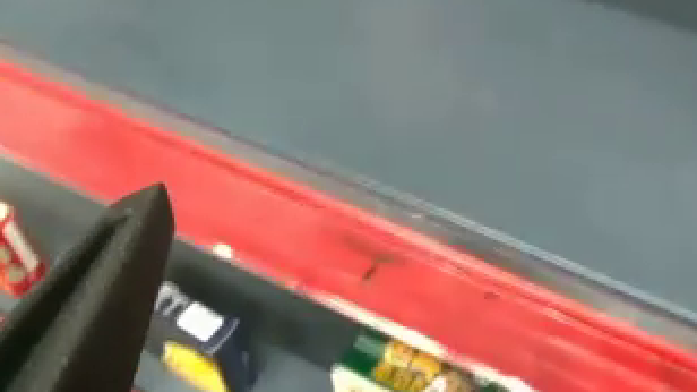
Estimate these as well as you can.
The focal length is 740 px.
camera-to-surface at (241,288) distance (centimeters):
71.6
the surface at (182,327) camera range (centimeters):
57.9
estimated depth of the surface at (152,91) (centimeters):
29.5
the surface at (521,218) vs the surface at (41,39) closest:
surface at (521,218)
